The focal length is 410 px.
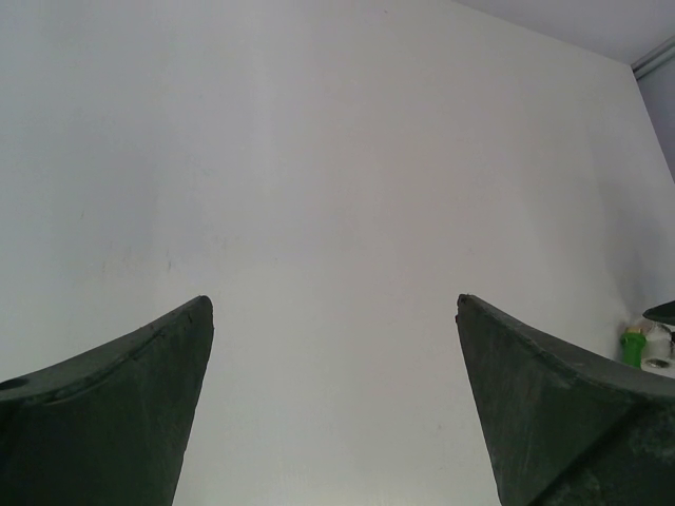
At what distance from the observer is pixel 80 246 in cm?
32.0

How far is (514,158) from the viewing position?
56.9cm

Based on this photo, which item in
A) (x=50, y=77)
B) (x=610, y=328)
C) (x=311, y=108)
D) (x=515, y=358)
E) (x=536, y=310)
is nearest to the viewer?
(x=515, y=358)

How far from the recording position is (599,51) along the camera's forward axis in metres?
0.80

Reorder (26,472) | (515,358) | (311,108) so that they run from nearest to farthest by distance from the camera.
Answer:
(26,472)
(515,358)
(311,108)

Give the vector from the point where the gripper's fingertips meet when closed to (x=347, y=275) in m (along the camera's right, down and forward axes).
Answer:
(0.009, 0.003, 0.258)

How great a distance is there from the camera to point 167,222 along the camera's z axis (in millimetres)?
352

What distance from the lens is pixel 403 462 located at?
0.37 metres

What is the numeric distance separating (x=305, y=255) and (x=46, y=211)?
214 millimetres

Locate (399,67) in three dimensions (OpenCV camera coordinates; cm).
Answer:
(7.6, -24.1, 52.9)

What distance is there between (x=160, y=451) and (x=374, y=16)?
0.58 metres

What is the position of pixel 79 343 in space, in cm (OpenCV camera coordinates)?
(-19.3, 6.6, 30.0)

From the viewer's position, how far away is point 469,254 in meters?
0.48

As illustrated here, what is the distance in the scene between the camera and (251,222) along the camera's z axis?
15.10 inches

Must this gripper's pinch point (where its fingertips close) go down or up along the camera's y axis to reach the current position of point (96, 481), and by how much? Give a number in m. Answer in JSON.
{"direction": "down", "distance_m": 0.026}

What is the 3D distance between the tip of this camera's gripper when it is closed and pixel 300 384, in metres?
0.23

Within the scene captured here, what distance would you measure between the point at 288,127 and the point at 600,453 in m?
0.41

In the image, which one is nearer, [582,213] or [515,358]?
[515,358]

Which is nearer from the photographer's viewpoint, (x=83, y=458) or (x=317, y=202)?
(x=83, y=458)

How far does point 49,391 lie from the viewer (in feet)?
0.22

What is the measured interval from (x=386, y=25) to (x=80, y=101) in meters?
0.39

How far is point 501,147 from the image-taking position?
1.859ft

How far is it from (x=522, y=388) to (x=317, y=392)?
0.29m

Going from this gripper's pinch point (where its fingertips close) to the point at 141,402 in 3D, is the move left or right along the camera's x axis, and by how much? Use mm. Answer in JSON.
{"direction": "left", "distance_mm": 44}

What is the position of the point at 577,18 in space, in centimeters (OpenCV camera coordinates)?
(41.6, -41.4, 71.4)

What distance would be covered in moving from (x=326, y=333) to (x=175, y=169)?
0.667ft

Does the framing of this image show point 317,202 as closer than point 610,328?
Yes
